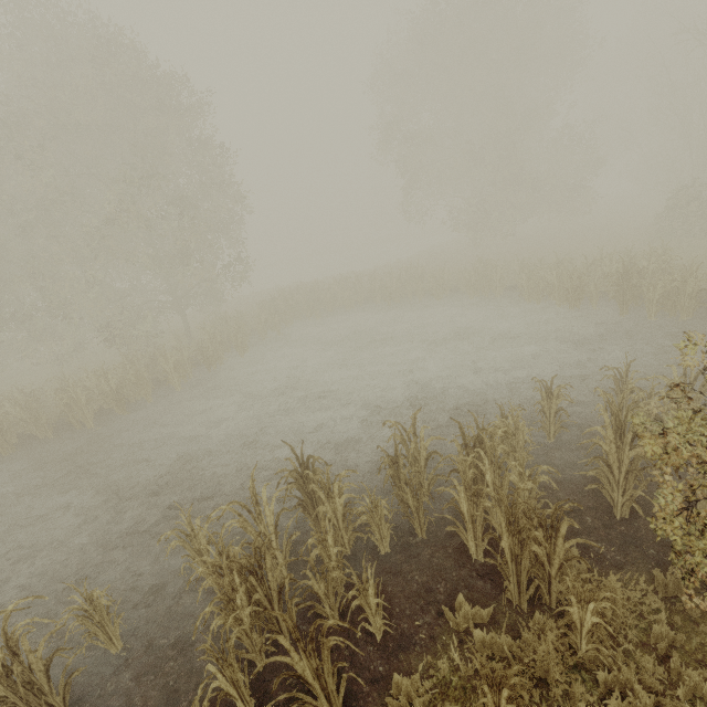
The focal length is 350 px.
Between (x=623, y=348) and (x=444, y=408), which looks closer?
(x=444, y=408)

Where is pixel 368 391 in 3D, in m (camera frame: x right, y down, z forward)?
(0.48, 1.23, 11.40)

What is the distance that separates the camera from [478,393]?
9.81 meters

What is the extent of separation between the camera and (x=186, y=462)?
969 cm

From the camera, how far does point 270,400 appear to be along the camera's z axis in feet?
40.4

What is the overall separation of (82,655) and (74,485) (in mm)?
5867

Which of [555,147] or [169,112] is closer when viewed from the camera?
[169,112]

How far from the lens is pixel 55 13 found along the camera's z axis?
55.3ft

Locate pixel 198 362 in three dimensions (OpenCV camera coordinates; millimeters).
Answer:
(-8013, 485, 18250)

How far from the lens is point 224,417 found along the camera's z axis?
11820mm

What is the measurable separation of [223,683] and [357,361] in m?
10.8

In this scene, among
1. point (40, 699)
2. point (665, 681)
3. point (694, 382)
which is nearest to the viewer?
point (665, 681)

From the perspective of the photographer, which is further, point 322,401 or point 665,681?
point 322,401

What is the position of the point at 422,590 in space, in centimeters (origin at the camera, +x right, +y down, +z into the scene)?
(99, 339, 506)

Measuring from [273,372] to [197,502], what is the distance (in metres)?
7.24

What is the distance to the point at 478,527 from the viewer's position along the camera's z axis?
5.02 meters

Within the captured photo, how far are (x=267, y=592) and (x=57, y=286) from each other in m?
18.9

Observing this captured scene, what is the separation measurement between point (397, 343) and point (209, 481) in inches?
358

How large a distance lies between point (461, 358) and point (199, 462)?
8.80 metres

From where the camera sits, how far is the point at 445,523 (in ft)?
19.9

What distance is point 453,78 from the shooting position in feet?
83.4

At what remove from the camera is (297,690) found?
4.26 meters

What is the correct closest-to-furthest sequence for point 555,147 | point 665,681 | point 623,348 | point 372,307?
point 665,681
point 623,348
point 372,307
point 555,147
